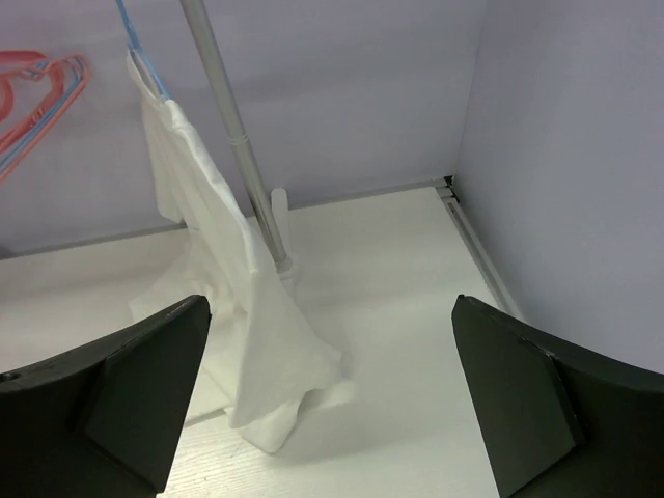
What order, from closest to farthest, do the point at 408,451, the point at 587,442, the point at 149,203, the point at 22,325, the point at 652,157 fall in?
the point at 587,442, the point at 652,157, the point at 408,451, the point at 22,325, the point at 149,203

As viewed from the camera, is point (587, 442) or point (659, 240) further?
point (659, 240)

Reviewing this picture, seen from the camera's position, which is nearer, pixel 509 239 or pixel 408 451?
pixel 408 451

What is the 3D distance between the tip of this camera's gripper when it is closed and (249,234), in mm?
181

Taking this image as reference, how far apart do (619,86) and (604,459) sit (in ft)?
1.406

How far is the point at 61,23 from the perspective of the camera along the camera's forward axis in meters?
0.511

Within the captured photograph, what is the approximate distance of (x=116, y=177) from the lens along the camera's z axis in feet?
2.245

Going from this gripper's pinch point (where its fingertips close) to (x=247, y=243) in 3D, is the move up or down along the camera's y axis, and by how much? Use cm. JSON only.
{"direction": "up", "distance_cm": 2.4}

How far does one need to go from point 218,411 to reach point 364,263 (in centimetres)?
30.7

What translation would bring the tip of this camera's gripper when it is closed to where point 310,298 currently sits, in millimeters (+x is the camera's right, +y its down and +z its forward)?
(-27, 57, 475)

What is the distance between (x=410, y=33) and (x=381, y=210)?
0.288 metres

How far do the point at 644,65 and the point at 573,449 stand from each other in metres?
0.408

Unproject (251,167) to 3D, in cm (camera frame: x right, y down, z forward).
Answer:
(-9.1, -9.5, 48.8)

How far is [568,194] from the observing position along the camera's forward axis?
478 mm

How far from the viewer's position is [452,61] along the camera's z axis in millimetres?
635

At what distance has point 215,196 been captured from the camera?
35.0 centimetres

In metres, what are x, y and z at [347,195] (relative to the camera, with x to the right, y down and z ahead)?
(0.036, -0.100, 0.793)

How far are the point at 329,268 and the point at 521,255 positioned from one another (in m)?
0.291

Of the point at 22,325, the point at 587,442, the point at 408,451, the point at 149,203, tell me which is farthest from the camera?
the point at 149,203

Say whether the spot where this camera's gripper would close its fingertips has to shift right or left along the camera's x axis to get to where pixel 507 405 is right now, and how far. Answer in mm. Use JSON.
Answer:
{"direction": "right", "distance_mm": 46}

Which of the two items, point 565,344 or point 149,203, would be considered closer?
point 565,344

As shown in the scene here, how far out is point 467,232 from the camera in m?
0.710

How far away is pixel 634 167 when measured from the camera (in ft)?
1.245

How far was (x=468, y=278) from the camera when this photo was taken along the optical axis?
2.059 ft

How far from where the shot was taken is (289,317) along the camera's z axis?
378 millimetres

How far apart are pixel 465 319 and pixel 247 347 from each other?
0.258 meters

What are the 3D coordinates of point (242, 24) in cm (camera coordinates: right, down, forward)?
(-11.6, -30.0, 54.6)
